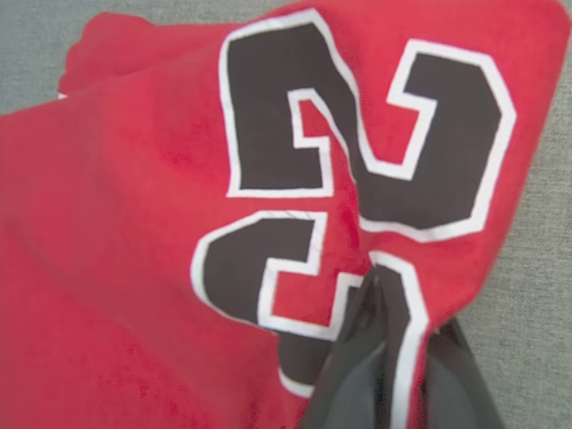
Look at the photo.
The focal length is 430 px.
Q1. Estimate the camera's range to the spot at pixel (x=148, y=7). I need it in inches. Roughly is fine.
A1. 9 inches.

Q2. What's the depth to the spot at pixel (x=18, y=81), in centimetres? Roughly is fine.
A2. 24 centimetres.

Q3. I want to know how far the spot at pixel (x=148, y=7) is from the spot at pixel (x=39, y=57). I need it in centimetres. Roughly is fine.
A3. 6 centimetres.

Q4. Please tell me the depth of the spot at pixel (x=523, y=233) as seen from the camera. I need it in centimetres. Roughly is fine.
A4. 13 centimetres.

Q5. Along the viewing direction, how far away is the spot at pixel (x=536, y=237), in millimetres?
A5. 130 millimetres.

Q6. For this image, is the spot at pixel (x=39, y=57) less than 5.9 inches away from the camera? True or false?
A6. False.

